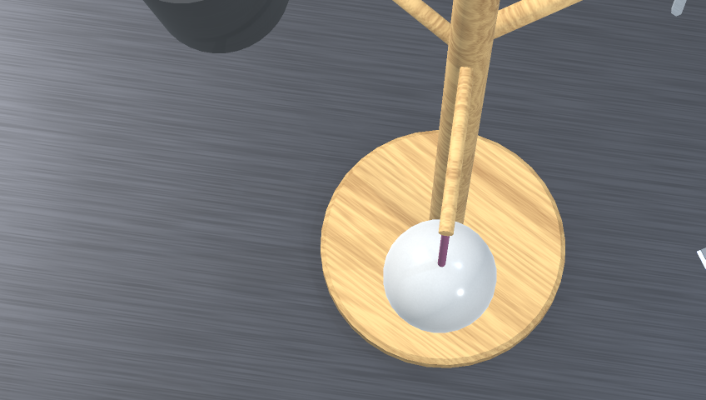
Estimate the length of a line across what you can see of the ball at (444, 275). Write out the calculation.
True size ~ 5.5 cm
Edge pixels: (383, 275), (495, 275)
Apparent size = 495 - 383 = 112 px
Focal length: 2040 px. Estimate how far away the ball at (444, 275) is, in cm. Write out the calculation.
Depth = focal length * true size / apparent size = 2040 * 5.5 / 112 = 100.2 cm
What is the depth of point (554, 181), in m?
1.27
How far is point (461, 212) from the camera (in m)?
1.16
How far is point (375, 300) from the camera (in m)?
1.23
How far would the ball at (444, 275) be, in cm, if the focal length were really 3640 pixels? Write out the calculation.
Depth = focal length * true size / apparent size = 3640 * 5.5 / 112 = 178.8 cm
